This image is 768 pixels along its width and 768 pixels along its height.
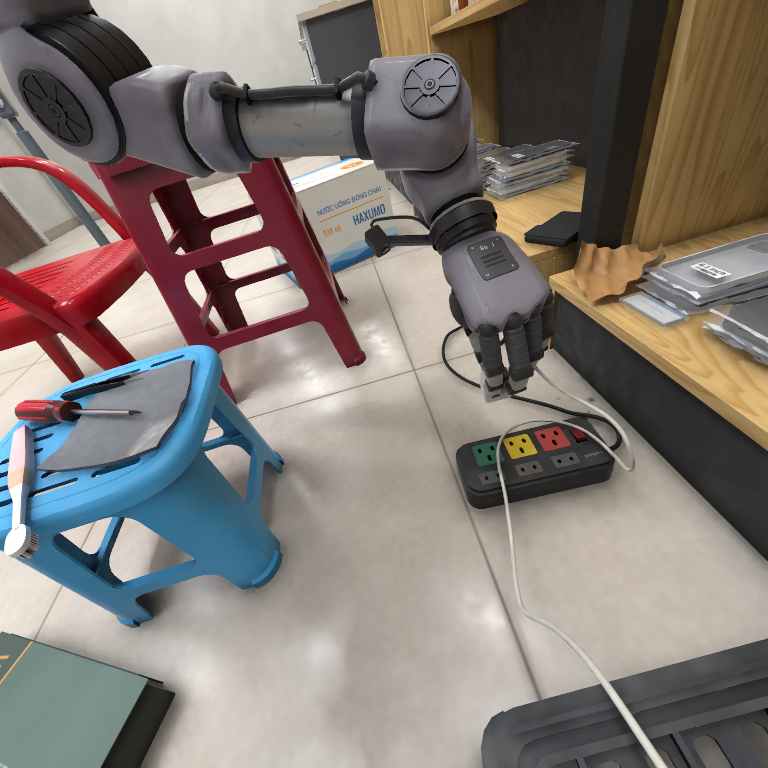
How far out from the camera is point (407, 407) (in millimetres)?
630

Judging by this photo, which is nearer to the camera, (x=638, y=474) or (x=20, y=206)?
(x=638, y=474)

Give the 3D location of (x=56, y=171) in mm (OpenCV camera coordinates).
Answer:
(-689, -447, 745)

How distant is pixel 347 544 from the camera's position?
1.531 feet

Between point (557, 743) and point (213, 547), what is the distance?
35.0 cm

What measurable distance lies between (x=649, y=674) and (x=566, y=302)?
50.1cm

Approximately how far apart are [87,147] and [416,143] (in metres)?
0.30

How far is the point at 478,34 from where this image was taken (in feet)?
3.68

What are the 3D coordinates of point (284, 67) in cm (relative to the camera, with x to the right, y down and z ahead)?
(-95.6, -304.0, 339.9)

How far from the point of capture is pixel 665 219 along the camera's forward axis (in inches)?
21.04

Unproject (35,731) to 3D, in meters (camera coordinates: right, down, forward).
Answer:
(-0.336, 0.335, 0.341)

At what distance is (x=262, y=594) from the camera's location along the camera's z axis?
1.457 feet

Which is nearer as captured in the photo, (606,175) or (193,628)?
(193,628)

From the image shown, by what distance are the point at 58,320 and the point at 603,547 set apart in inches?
32.00

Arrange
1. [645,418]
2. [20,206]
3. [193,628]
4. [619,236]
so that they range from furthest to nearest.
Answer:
[20,206]
[619,236]
[645,418]
[193,628]

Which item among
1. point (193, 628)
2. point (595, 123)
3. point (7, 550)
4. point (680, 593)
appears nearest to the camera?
point (7, 550)

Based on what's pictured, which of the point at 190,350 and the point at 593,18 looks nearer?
the point at 190,350

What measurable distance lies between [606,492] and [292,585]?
408mm

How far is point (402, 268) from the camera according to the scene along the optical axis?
1077 millimetres

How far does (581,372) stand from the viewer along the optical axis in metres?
0.58

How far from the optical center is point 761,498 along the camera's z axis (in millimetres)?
339

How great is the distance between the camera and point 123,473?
309mm

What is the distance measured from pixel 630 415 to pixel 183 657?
0.64 metres
